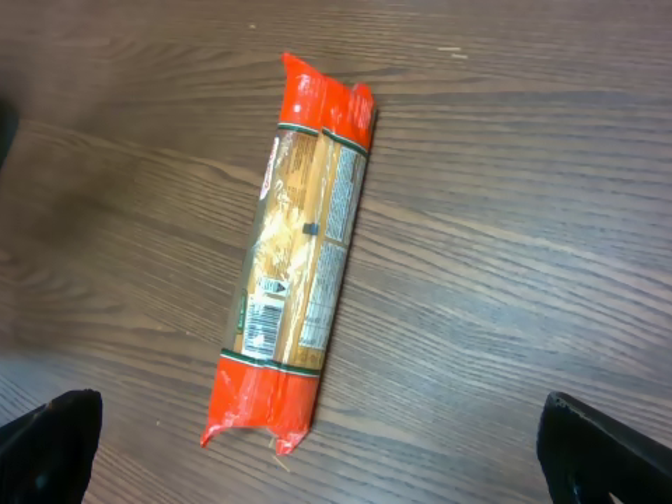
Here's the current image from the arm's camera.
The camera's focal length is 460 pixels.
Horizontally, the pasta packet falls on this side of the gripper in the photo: left
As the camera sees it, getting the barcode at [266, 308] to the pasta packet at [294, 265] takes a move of 0.02 metres to the right, 0.03 metres up and 0.01 metres forward.
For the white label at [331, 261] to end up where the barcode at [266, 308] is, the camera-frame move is 0.05 metres to the left, 0.03 metres down and 0.02 metres back.
